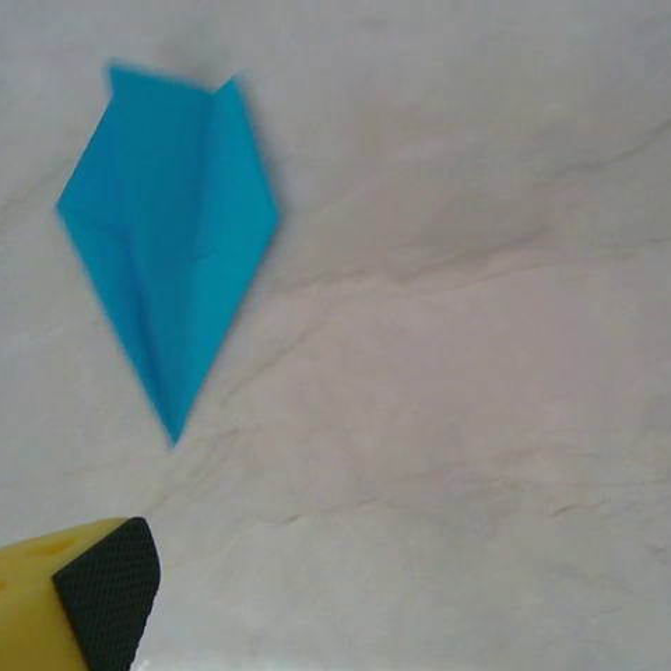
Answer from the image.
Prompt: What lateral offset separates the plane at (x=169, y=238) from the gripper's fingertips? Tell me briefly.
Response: I'd say 0.131 m left.

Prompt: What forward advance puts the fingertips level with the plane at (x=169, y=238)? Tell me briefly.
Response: Estimated 0.213 m.

